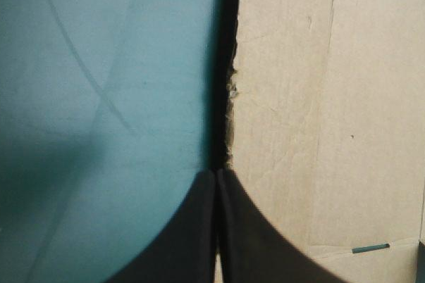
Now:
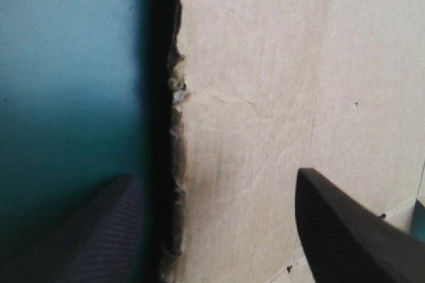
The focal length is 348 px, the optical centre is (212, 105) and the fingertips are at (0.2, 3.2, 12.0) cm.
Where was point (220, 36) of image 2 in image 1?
[256, 65]
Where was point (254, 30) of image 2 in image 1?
[276, 66]
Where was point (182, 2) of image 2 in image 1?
[237, 42]
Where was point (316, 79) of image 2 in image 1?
[319, 110]
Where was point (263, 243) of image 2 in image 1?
[283, 222]
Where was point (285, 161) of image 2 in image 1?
[297, 162]
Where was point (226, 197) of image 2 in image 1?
[258, 170]
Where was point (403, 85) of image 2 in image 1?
[392, 131]
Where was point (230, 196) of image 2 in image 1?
[260, 171]
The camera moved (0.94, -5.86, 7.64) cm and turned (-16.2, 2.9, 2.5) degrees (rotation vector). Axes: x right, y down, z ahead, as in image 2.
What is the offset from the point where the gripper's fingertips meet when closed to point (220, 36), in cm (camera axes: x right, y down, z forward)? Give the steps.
Same point in image 1: (256, 65)
Lens distortion: small
With the camera's turn undone = (256, 65) rotated by (16.2, -2.9, -2.5) degrees = (237, -42)
Shift in y = -42 - 36 = -78 px
Pixels from centre = -42 - 105 = -147 px
Depth = (focal length * move down - pixels from centre * move ahead) / shift = (348 * (-5.86) - (-147) * 7.64) / (-78) = (-2039.28 - (-1123.08)) / (-78) = -916.2 / (-78) = 11.7 cm
Right of the camera = (x - centre x) * depth / focal length = (220 - 212) * 11.7 / 348 = 0.3 cm
Down from the camera = (y - centre y) * depth / focal length = (36 - 105) * 11.7 / 348 = -2.3 cm
From the fingertips = (right, down, depth) - fingertips = (0.3, -2.3, 11.7) - (0.2, 3.2, 12.0) = (0.1, -5.5, -0.3) cm
Between the fingers? no
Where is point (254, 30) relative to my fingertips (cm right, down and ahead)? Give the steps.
Same point in image 1: (276, 66)
Lens distortion: small
With the camera's turn undone = (276, 66) rotated by (16.2, -2.9, -2.5) degrees = (258, -42)
Shift in y = -42 - 30 = -72 px
Pixels from centre = -42 - 105 = -147 px
Depth = (focal length * move down - pixels from centre * move ahead) / shift = (348 * (-5.86) - (-147) * 7.64) / (-72) = (-2039.28 - (-1123.08)) / (-72) = -916.2 / (-72) = 12.7 cm
Right of the camera = (x - centre x) * depth / focal length = (254 - 212) * 12.7 / 348 = 1.5 cm
Down from the camera = (y - centre y) * depth / focal length = (30 - 105) * 12.7 / 348 = -2.7 cm
From the fingertips = (right, down, depth) - fingertips = (1.5, -2.7, 12.7) - (0.2, 3.2, 12.0) = (1.3, -5.9, 0.7) cm
Between the fingers? no
